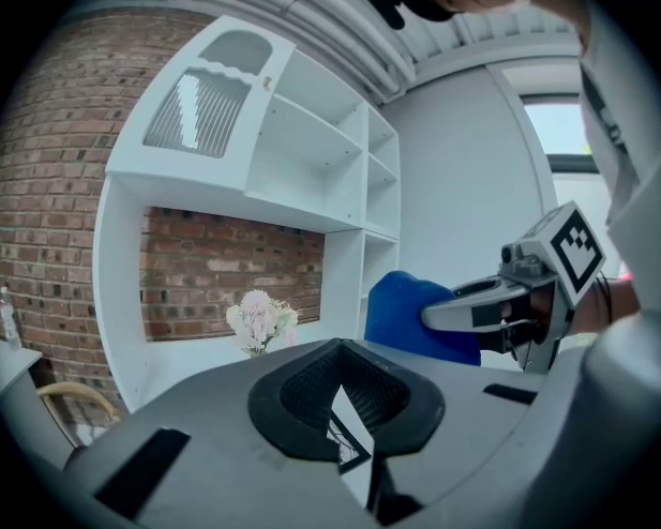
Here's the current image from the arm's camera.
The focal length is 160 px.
is the camera less than 20 inches away from the point at (430, 233) Answer: no
From where this photo was taken, how far away is the cloth at pixel (407, 317), in inches? Tell me briefly. Answer: 5.9 inches or so.
Say the depth of the point at (393, 238). I need it in inches. Tell me briefly. Answer: That's 28.0 inches.
Give me the depth of the point at (288, 332). I need it in inches. Tell me briefly. Answer: It's about 11.1 inches away.
Need the closer of the point at (296, 203) and the point at (419, 207) to the camera. Tell me briefly. Answer: It's the point at (296, 203).
